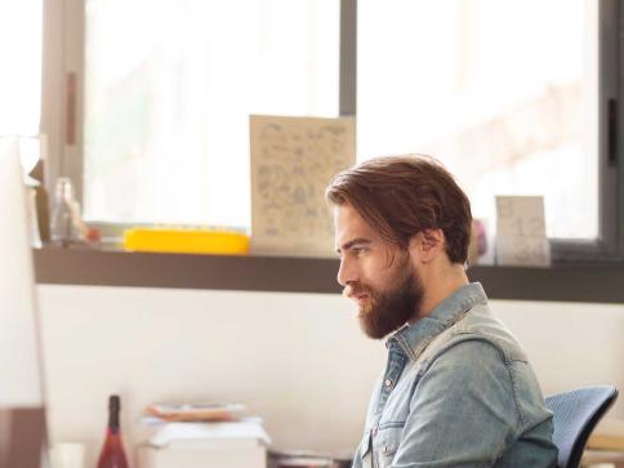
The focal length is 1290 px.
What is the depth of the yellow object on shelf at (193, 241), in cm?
346.3
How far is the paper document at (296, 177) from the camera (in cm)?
354.3
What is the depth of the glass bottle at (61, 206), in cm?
338.9
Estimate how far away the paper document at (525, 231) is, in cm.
366.6
